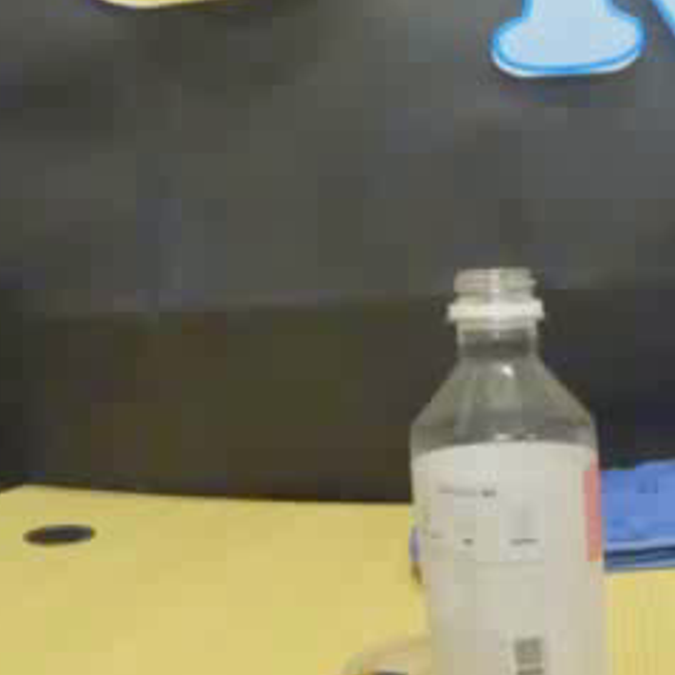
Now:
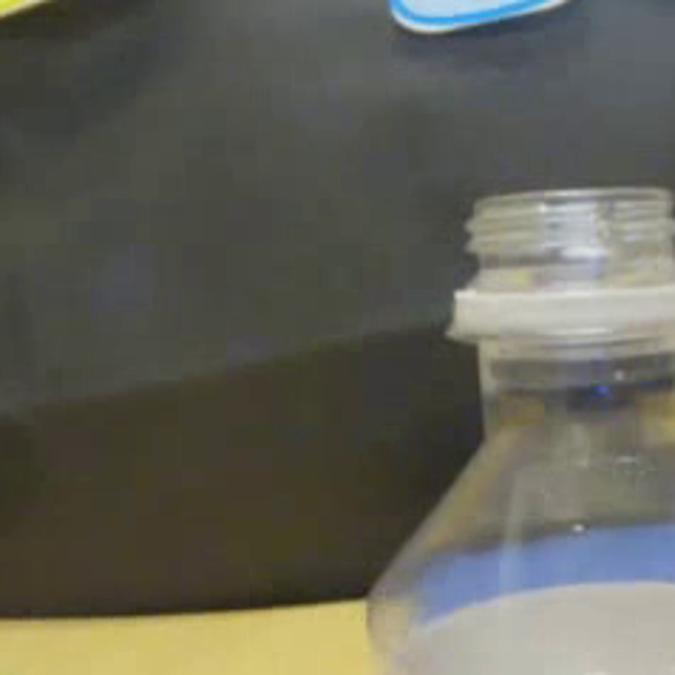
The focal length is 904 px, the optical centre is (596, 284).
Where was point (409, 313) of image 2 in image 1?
hidden
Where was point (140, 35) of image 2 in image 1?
[291, 33]
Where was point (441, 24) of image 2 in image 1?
[527, 70]
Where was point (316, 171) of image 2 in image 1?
[414, 167]
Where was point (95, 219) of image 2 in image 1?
[232, 176]
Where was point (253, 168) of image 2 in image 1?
[367, 157]
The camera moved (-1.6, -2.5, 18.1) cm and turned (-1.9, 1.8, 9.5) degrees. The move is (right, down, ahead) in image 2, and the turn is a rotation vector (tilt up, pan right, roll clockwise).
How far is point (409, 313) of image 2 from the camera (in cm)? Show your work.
In image 1: hidden, so can't triangulate
Depth ≈ 55.6 cm
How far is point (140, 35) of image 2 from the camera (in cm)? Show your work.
In image 1: (291, 33)
Lens distortion: too large to triangulate
Depth ≈ 54.3 cm
